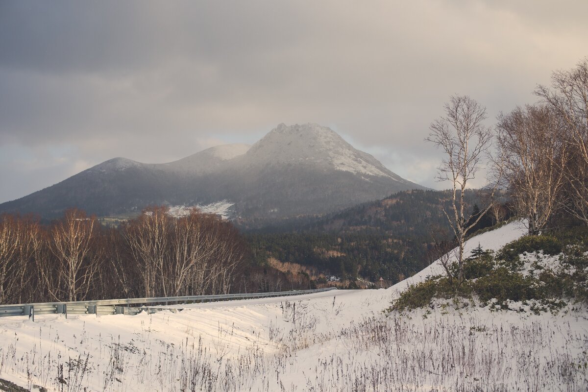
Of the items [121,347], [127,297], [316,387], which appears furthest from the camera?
[127,297]

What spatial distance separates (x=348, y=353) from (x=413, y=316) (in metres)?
5.40

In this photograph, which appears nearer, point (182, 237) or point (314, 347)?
point (314, 347)

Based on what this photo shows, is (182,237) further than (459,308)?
Yes

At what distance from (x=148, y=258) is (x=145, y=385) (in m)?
39.6

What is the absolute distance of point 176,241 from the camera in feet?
178

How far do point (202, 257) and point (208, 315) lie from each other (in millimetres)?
31086

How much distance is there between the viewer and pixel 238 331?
21.5 metres

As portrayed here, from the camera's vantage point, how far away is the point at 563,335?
12055 millimetres

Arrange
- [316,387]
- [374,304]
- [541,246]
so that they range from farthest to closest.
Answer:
[374,304] > [541,246] > [316,387]

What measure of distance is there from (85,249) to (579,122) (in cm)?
5256

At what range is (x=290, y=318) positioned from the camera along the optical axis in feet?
94.6

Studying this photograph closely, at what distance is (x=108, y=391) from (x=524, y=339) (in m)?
12.5

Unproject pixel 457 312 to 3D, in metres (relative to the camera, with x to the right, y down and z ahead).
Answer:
(6.90, 4.92, 16.72)

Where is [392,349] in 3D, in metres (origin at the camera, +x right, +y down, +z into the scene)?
(3.40, 5.30, 13.71)

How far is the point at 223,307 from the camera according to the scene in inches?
1054

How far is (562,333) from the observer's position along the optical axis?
12227 millimetres

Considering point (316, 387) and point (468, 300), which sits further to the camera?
point (468, 300)

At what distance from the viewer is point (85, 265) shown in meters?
53.3

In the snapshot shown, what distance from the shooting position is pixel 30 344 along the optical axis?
12289 millimetres

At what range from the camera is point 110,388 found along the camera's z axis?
11.3m

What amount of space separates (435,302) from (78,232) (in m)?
39.6

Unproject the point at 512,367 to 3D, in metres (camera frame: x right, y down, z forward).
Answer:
(5.80, 4.55, 10.52)
